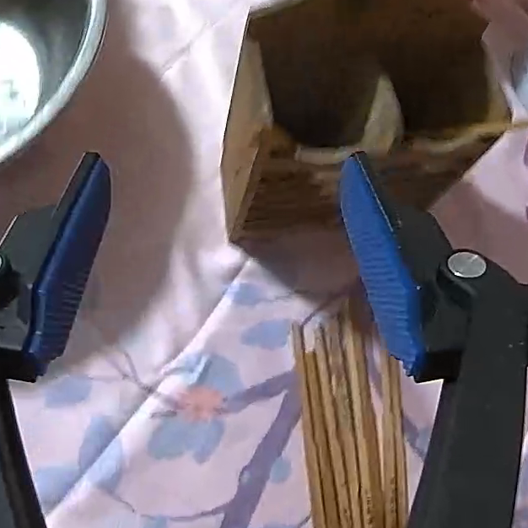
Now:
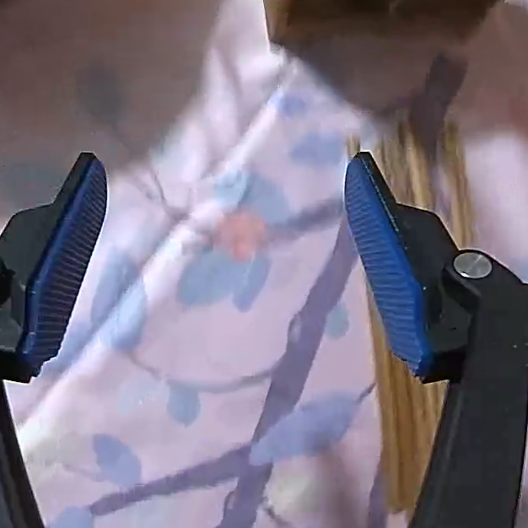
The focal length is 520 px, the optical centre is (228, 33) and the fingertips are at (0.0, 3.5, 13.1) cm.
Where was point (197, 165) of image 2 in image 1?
[163, 350]
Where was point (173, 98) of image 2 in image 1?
[142, 288]
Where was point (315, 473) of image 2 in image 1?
out of view
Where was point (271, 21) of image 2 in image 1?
[229, 221]
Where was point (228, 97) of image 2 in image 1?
[190, 290]
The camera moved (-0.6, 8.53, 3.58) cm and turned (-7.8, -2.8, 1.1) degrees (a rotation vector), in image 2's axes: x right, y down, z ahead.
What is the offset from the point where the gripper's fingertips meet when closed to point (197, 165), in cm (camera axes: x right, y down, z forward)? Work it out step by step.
Same point in image 1: (163, 350)
Lens distortion: too large to triangulate
Depth ≈ 26.3 cm
Right of the camera = (x - centre x) × depth / focal length = (197 - 228) × 26.3 / 520 = -1.6 cm
Down from the camera = (y - centre y) × depth / focal length = (165 - 33) × 26.3 / 520 = 6.7 cm
Offset = (right, down, depth) - fingertips = (-1.6, 6.7, 26.3) - (0.0, 3.5, 13.1) = (-1.6, 3.2, 13.2) cm
Between the fingers? no
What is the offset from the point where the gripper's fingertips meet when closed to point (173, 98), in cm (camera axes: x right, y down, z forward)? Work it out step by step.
Same point in image 1: (142, 288)
Lens distortion: too large to triangulate
Depth ≈ 28.3 cm
Right of the camera = (x - centre x) × depth / focal length = (173 - 228) × 28.3 / 520 = -3.0 cm
Down from the camera = (y - centre y) × depth / focal length = (98 - 33) × 28.3 / 520 = 3.5 cm
Offset = (right, down, depth) - fingertips = (-3.0, 3.5, 28.3) - (0.0, 3.5, 13.1) = (-3.0, 0.0, 15.2) cm
Between the fingers? no
